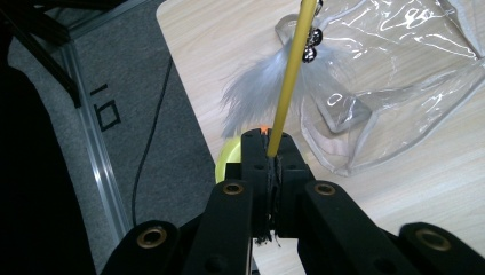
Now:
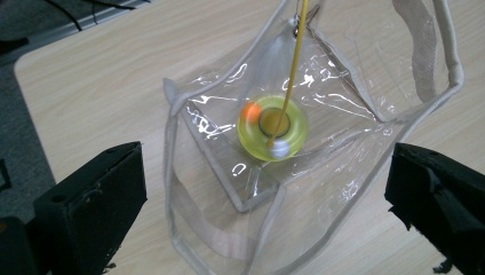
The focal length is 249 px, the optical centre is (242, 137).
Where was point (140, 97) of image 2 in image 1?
[252, 37]
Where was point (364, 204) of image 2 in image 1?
[451, 137]
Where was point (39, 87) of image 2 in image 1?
[174, 28]
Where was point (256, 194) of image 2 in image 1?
[349, 119]
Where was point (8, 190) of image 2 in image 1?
[118, 124]
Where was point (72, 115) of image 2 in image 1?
[200, 50]
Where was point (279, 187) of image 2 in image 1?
[372, 114]
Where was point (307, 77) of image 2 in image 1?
[407, 17]
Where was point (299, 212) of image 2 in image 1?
[386, 138]
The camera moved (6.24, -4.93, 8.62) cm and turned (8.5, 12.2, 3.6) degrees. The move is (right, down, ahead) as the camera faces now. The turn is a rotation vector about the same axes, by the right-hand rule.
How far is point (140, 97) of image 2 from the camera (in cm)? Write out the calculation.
Same point in image 1: (252, 37)
Lens distortion: small
Corrected for the turn = (252, 37) rotated by (-8.5, -12.2, -3.6) degrees = (194, 78)
Parallax in x = 194 - 140 = 54 px
Pixels from centre = 194 - 242 = -48 px
Depth = (focal length · move right - pixels from centre · move ahead) / parallax = (249 · 6.24 - (-48) · 8.62) / 54 = (1553.76 - (-413.76)) / 54 = 1967.52 / 54 = 36.4 cm
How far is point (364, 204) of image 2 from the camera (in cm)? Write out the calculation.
Same point in image 1: (451, 137)
Lens distortion: small
Corrected for the turn = (451, 137) rotated by (-8.5, -12.2, -3.6) degrees = (375, 162)
Parallax in y = 162 - 204 = -42 px
Pixels from centre = 162 - 137 = 25 px
Depth = (focal length · move down - pixels from centre · move ahead) / parallax = (249 · (-4.93) - 25 · 8.62) / (-42) = (-1227.57 - 215.5) / (-42) = -1443.07 / (-42) = 34.4 cm
